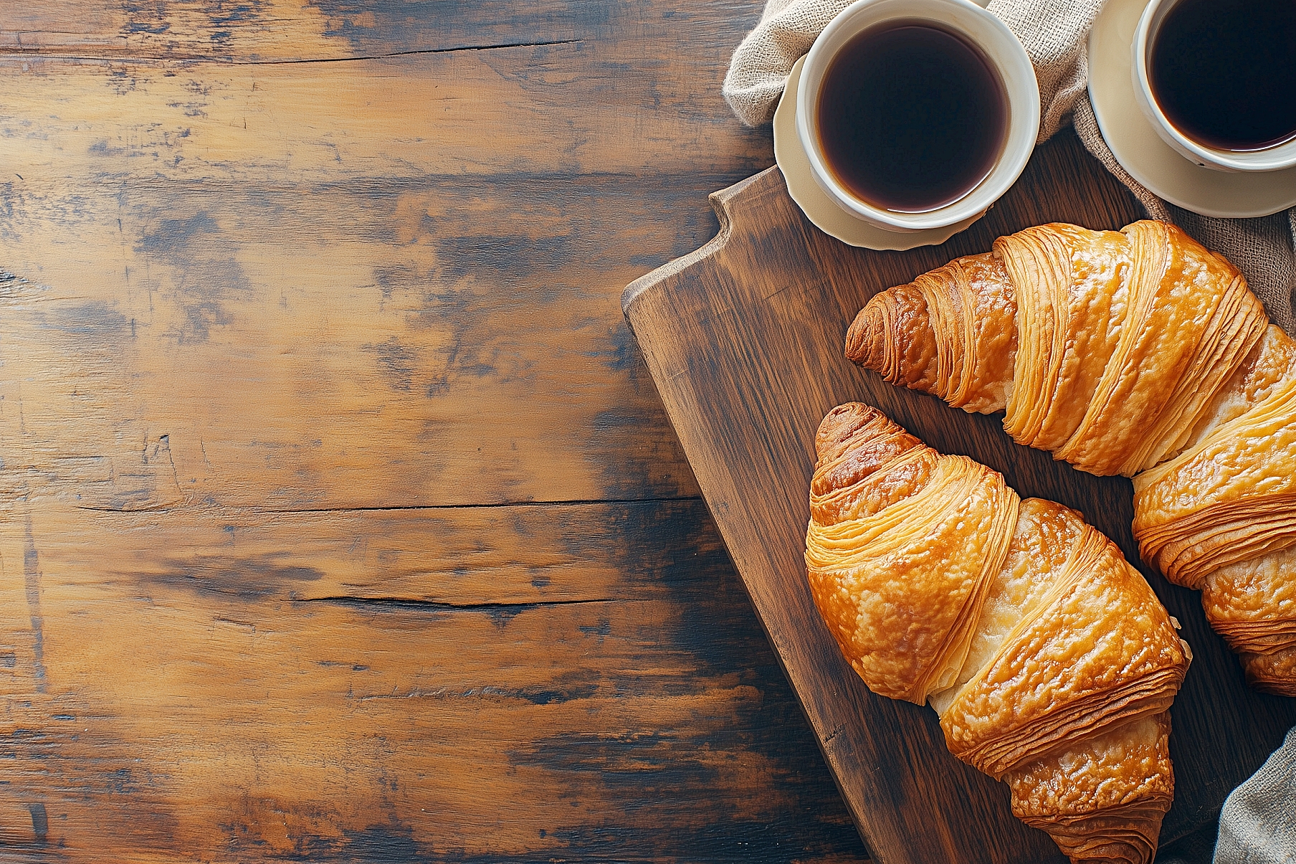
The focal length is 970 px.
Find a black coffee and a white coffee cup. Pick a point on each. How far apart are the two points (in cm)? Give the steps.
Black coffee: at (910, 116), depth ~ 34.5 cm
White coffee cup: at (975, 34), depth ~ 33.6 cm
Offset across the image ~ 3.2 cm
Depth offset = 34.5 - 33.6 = 0.9 cm
Straight-line distance = sqrt(offset across the image**2 + depth offset**2) = sqrt(3.2**2 + 0.9**2) = 3.3 cm
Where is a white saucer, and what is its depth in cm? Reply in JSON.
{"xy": [821, 201], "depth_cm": 36.6}
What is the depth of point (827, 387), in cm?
38.3
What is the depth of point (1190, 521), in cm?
33.6
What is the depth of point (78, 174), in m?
0.443
